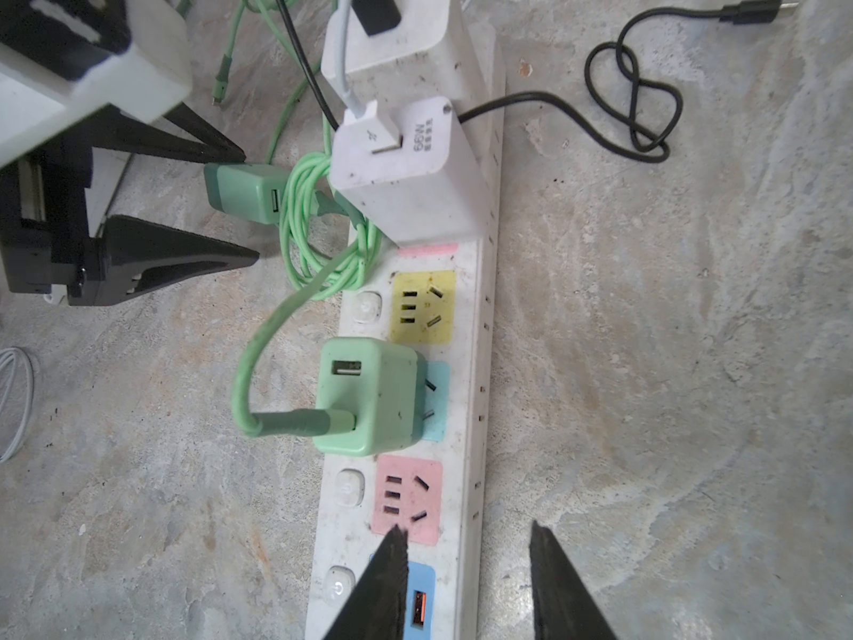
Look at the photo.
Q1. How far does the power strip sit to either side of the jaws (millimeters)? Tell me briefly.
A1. Roughly 48mm to the left.

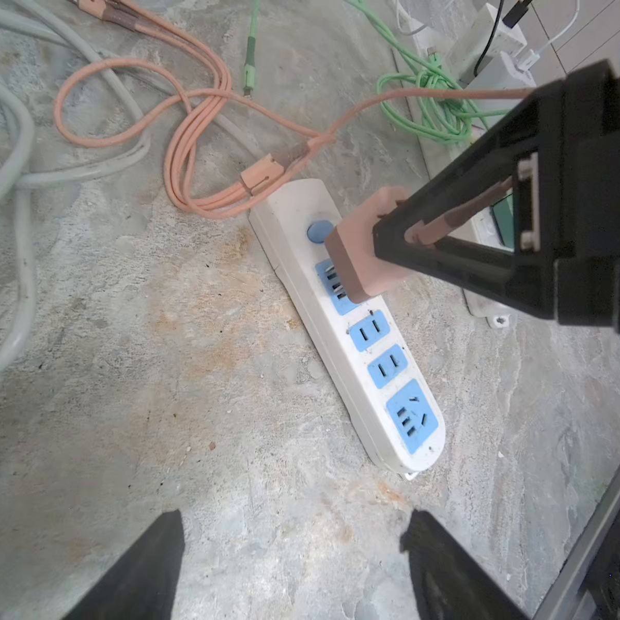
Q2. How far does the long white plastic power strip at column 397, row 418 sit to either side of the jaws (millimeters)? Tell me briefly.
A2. Roughly 59mm to the right.

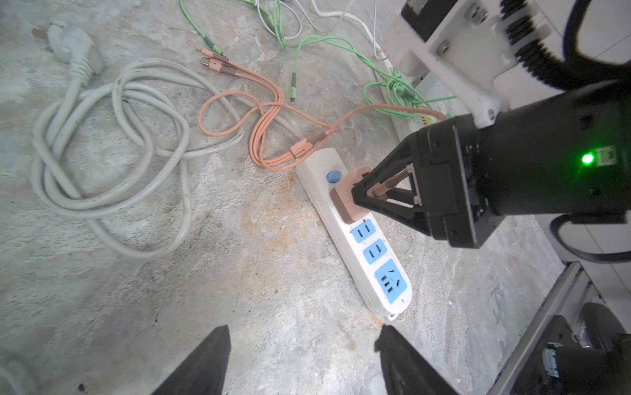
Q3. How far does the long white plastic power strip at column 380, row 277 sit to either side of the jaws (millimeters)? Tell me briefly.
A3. Roughly 77mm to the right.

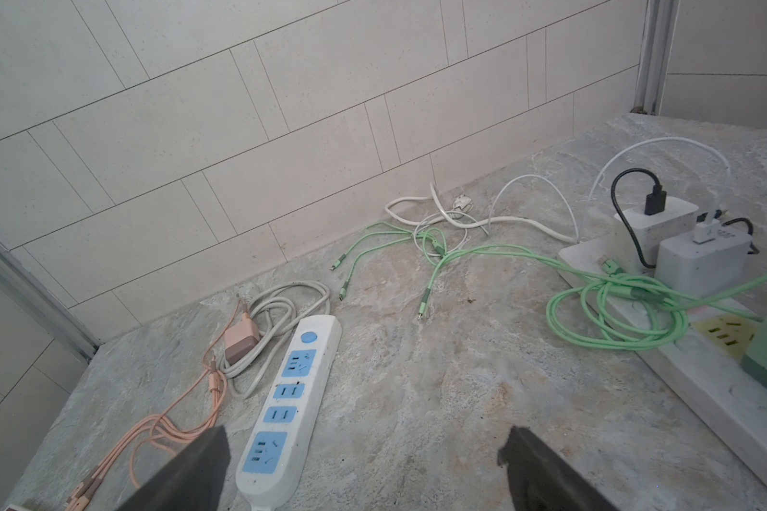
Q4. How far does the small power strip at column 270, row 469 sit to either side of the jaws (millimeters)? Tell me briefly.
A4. Roughly 81mm to the left.

